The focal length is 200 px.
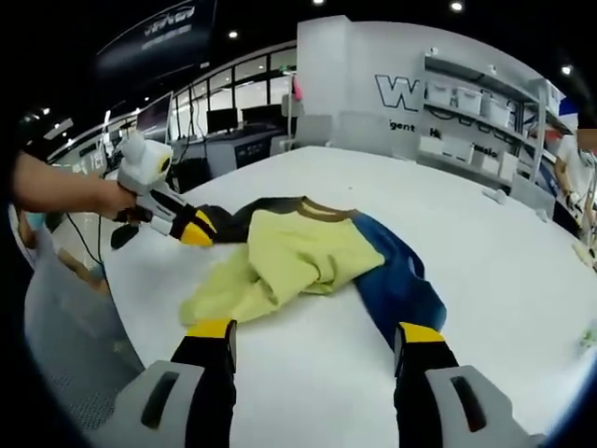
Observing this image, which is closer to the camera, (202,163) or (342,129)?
(342,129)

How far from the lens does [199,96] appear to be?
3.855 metres

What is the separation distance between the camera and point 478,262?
0.277 metres

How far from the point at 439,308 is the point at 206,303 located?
0.854 ft

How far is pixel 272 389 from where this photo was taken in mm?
144

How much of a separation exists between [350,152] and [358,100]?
1.822m

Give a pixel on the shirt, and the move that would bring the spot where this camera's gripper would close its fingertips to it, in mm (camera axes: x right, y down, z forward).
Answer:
(304, 257), offset (-18, -24, 135)

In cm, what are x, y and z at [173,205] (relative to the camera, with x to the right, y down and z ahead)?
(-20.7, -4.2, 24.5)

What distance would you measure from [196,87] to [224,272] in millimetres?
6240

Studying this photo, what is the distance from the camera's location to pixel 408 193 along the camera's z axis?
534mm

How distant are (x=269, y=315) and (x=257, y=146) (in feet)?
7.828

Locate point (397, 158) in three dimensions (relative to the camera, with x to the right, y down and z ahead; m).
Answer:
(0.713, -0.613, 1.408)

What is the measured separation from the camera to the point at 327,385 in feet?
0.489

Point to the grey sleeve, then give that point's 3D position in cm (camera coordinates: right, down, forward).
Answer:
(228, 217), at (-16.9, -3.3, 38.3)

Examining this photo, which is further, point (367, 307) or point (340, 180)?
point (340, 180)

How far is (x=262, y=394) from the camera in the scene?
0.139 meters

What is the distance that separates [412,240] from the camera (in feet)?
1.126

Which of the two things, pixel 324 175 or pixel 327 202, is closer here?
pixel 327 202

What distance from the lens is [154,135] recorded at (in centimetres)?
49.0
